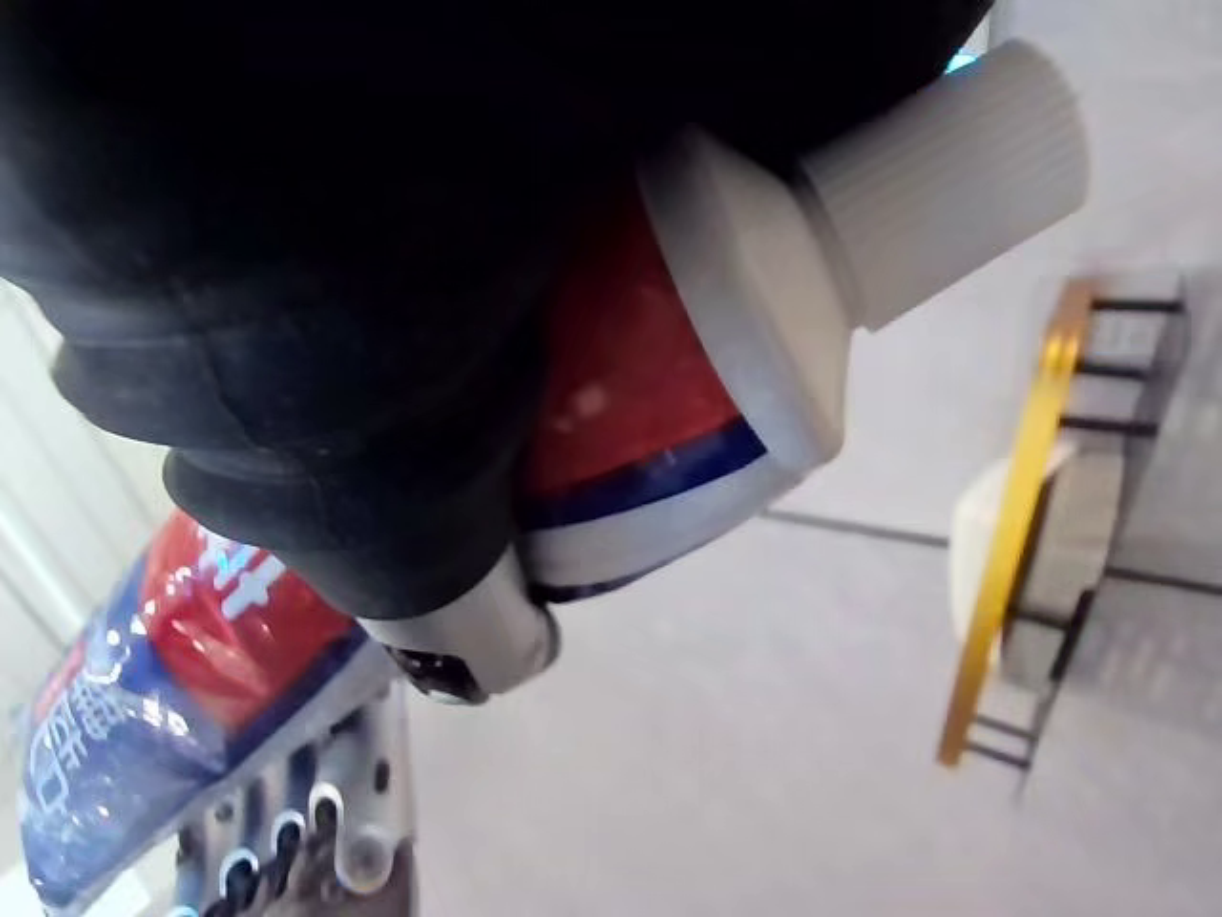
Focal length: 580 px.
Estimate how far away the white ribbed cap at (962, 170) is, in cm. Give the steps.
Physical size ≈ 3.2 cm
Endpoints: (830, 251), (1073, 104)
Apparent size = √((1073 − 830)² + (251 − 104)²) = 284 px
Distance from the camera = focal length × physical size ÷ apparent size = 580 × 3.2 ÷ 284 = 6.5 cm
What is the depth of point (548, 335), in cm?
7.1
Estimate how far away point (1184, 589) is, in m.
0.379
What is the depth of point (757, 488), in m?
0.076
